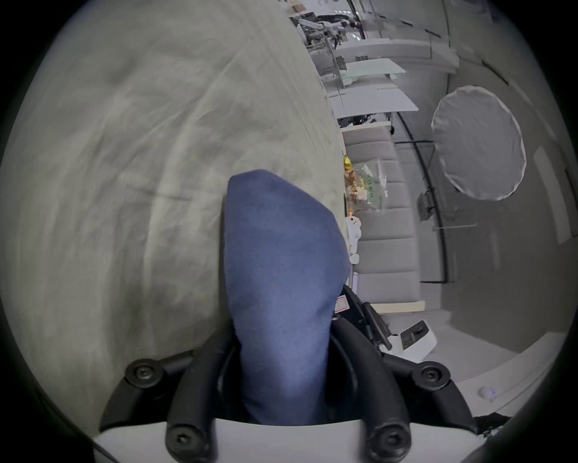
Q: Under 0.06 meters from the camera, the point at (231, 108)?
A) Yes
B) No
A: B) No
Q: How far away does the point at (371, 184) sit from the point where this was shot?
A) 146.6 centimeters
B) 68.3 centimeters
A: B) 68.3 centimeters
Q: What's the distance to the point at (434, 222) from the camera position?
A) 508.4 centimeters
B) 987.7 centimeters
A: A) 508.4 centimeters
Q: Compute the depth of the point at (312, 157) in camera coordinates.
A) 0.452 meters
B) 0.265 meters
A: B) 0.265 meters
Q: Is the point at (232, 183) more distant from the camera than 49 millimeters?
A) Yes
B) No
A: A) Yes
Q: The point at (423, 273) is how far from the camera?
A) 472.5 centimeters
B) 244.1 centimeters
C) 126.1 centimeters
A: A) 472.5 centimeters
